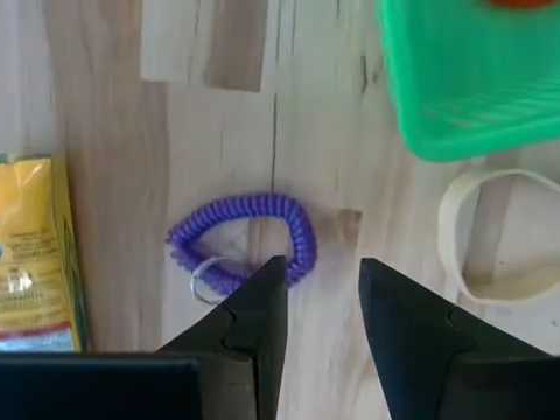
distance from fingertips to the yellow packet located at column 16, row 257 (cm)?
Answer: around 10 centimeters
